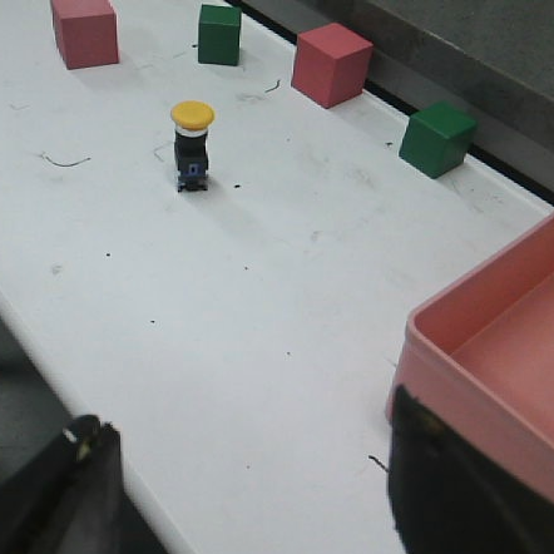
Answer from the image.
**How far am I from the pink bin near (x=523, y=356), measured at the fingertips, in centimetres? Tell me briefly.**
The fingertips are 42.5 cm from the pink bin.

